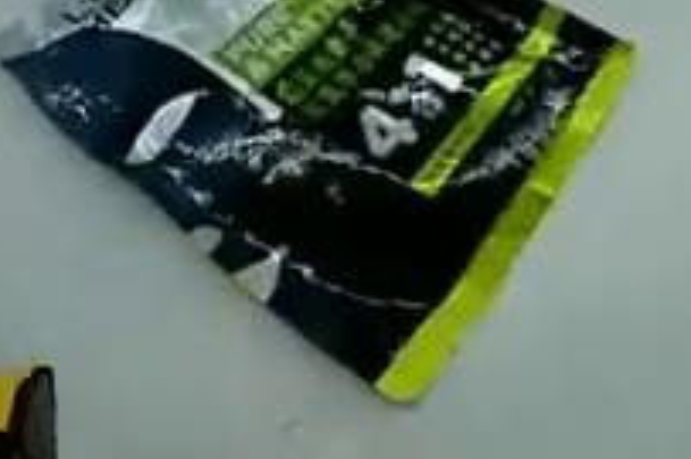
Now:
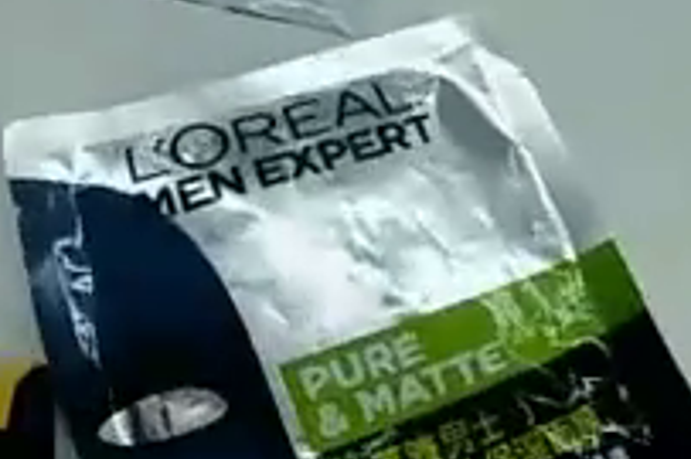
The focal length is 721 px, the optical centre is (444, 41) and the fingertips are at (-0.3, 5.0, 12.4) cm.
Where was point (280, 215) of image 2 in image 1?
out of view
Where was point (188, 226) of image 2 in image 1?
[122, 25]
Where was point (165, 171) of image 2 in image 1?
[92, 8]
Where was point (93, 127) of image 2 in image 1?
[39, 14]
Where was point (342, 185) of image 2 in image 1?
out of view
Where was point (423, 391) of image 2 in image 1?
[303, 32]
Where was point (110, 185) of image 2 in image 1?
[63, 34]
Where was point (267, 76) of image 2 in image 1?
out of view
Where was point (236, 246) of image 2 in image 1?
[155, 18]
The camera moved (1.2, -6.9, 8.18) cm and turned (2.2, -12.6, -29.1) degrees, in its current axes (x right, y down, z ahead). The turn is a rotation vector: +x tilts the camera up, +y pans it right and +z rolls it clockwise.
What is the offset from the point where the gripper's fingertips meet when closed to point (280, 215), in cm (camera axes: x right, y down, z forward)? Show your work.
Match in image 1: out of view, so can't triangulate
Depth by eye ≈ 14.0 cm
Right of the camera ≈ -3.3 cm
Down from the camera ≈ 3.5 cm
From the fingertips = (right, down, depth) - fingertips = (-3.3, 3.5, 14.0) - (-0.3, 5.0, 12.4) = (-3.0, -1.5, 1.6) cm
Would closing now pinch that exact spot? no
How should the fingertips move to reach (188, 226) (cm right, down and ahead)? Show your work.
Match in image 1: (122, 25)
Lens distortion: too large to triangulate
Depth by eye ≈ 13.5 cm
Right of the camera ≈ -5.1 cm
Down from the camera ≈ 3.7 cm
From the fingertips = (right, down, depth) - fingertips = (-5.1, 3.7, 13.5) - (-0.3, 5.0, 12.4) = (-4.8, -1.3, 1.1) cm
Would closing now pinch that exact spot? maybe
